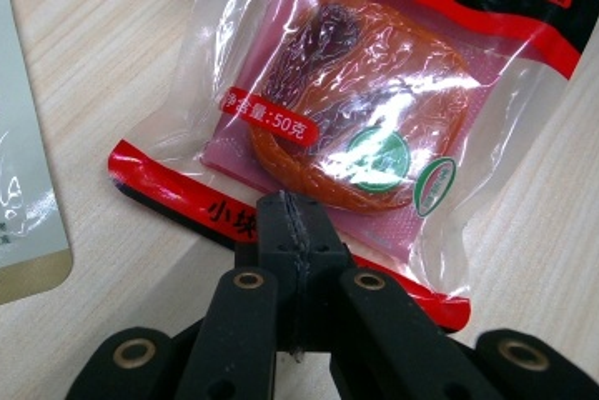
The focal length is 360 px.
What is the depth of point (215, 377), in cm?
4.6
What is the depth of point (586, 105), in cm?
14.6
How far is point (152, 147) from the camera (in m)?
0.120
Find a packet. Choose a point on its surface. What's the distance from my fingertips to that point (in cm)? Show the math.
Where the fingertips would meet: pixel (285, 224), depth ≈ 11.4 cm
Packet: pixel (368, 104), depth ≈ 9.4 cm
Forward = object depth − fingertip depth = 9.4 − 11.4 = -2.0 cm
Right of the fingertips ≈ 2.0 cm
Down from the fingertips ≈ -3.2 cm
Straight-line distance = √(forward² + right² + down²) = √((-2.0)² + 2.0² + (-3.2)²) = 4.3 cm
